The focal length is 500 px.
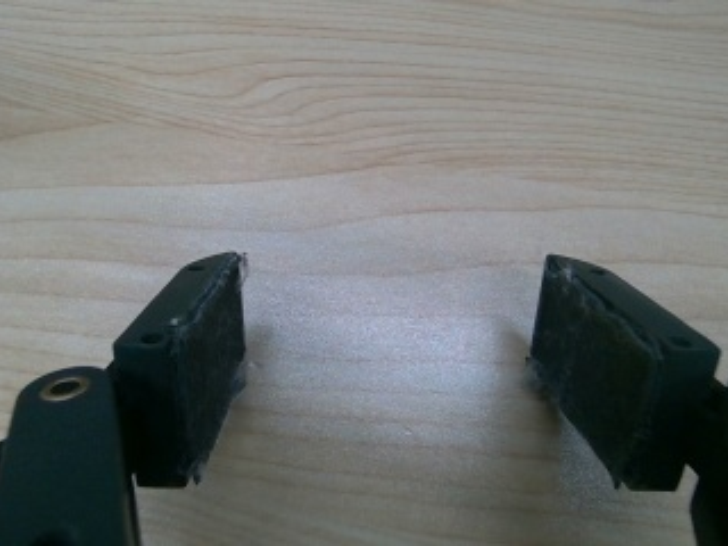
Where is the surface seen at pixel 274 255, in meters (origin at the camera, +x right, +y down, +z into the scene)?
(-0.021, -0.004, 0.117)

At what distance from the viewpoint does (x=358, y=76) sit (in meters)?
0.148

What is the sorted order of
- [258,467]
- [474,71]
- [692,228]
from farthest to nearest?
[474,71], [692,228], [258,467]

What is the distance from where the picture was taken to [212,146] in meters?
0.133

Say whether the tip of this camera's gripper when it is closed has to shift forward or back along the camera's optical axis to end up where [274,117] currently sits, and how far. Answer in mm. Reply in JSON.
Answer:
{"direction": "forward", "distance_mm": 26}

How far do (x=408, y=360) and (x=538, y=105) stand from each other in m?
0.087

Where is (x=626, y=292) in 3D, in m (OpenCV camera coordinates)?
(0.041, 0.003, 0.078)

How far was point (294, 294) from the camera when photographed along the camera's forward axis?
11.2 cm

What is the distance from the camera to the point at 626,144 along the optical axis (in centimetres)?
13.8

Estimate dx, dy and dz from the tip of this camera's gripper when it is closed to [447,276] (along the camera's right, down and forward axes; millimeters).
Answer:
(14, -6, 3)

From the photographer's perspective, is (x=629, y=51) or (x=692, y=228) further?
(x=629, y=51)

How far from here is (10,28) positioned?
0.155 meters

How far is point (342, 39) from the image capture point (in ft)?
0.512

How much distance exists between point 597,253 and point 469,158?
4.0 centimetres

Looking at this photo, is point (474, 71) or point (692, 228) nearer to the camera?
point (692, 228)

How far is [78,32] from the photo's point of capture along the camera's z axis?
0.155 metres

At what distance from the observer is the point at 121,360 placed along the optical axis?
6.4cm

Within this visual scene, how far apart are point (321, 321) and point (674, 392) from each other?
0.067m

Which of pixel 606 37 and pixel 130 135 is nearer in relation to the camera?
pixel 130 135

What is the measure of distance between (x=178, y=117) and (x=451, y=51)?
0.280ft

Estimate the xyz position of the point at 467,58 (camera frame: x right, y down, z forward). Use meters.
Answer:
(0.032, -0.067, 0.154)

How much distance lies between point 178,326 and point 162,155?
0.262ft

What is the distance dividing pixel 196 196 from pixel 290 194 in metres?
0.024

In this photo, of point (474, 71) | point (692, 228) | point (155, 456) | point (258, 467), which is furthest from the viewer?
point (474, 71)

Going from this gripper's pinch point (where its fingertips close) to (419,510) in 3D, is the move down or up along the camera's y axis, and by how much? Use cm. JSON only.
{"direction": "down", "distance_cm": 3.8}

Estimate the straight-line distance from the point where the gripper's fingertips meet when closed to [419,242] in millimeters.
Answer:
18

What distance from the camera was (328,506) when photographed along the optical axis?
0.092 metres
